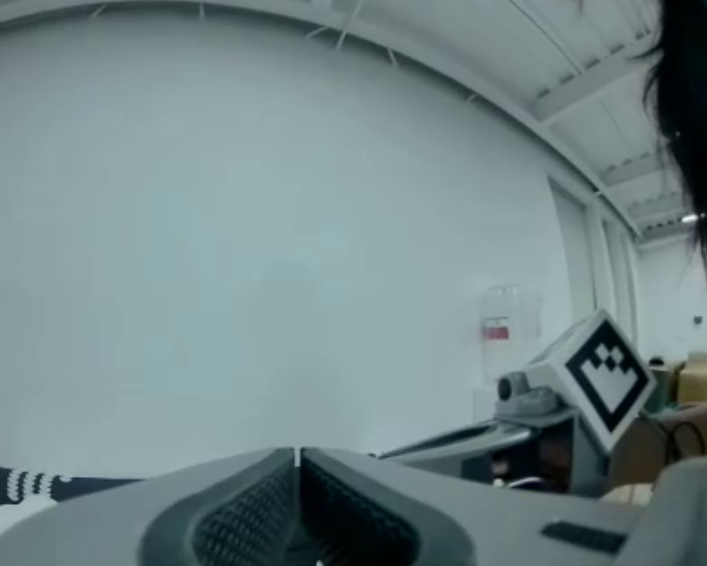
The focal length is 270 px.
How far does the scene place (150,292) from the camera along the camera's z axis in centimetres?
71.8

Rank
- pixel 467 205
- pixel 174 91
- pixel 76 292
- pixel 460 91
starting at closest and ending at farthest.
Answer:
pixel 76 292, pixel 174 91, pixel 467 205, pixel 460 91

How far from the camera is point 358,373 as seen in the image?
101.3 centimetres

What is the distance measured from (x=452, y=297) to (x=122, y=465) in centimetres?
150.9

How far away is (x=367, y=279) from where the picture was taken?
1.107m

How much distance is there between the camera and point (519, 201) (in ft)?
6.009

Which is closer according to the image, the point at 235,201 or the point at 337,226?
the point at 235,201

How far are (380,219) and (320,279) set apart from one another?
39.8cm

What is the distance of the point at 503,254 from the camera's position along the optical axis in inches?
62.96

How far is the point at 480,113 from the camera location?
1.854 m

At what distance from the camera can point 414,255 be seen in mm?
1249

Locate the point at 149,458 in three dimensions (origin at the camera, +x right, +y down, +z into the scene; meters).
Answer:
(-0.628, 0.558, 0.599)

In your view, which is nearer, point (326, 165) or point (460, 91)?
point (326, 165)

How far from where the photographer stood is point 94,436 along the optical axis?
52.7 centimetres

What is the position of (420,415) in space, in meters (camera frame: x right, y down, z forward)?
(0.307, 0.562, 1.115)

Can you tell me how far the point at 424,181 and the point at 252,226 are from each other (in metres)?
0.899

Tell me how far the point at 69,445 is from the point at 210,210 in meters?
0.947

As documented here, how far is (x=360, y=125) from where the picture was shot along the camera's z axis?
1.257 metres

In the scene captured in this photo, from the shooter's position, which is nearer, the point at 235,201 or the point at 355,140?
the point at 235,201

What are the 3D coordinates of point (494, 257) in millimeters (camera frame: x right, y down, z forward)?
(808, -152, 1546)

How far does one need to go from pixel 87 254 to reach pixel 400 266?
1.197m

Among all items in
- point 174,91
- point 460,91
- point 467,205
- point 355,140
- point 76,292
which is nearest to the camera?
point 76,292

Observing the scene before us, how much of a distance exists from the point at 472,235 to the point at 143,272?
1.535m
